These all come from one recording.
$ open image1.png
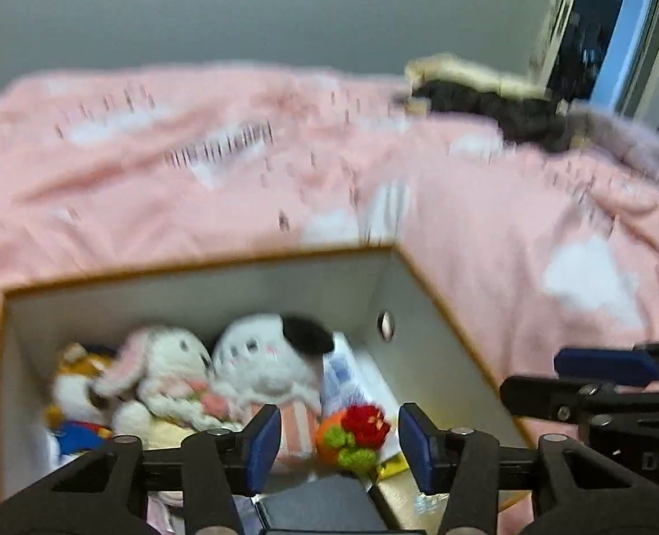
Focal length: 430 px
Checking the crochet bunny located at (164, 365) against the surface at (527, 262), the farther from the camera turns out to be the surface at (527, 262).
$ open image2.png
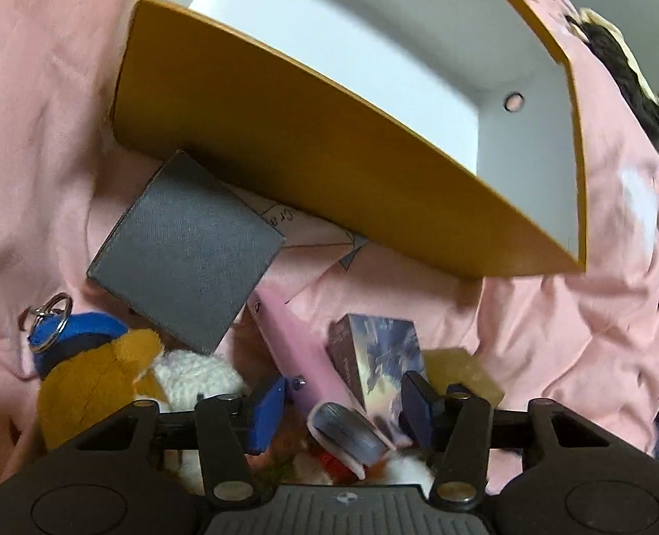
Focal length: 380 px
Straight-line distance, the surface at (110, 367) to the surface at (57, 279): 66 mm.
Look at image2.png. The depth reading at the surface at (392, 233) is 230 mm.
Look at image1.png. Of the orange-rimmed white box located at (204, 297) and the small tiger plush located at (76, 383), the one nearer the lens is the small tiger plush.
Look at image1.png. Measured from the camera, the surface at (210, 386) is 241 mm away.
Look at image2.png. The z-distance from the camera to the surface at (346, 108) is 117 mm.
